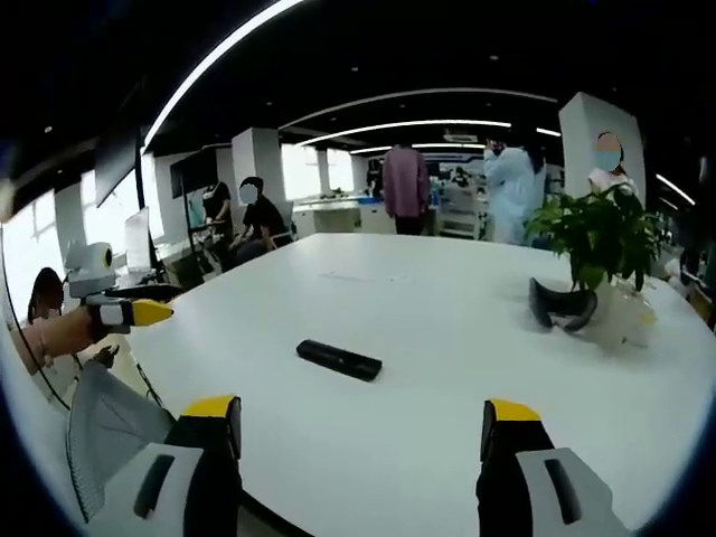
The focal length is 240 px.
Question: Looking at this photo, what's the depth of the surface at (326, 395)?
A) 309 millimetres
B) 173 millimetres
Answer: A

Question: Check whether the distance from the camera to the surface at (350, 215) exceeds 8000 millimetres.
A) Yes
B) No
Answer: B

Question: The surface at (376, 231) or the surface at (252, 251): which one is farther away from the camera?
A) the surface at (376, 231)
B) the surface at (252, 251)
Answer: A

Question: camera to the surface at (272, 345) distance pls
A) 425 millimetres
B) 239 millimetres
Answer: A

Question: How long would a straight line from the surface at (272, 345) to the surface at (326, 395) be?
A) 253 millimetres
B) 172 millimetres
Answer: B

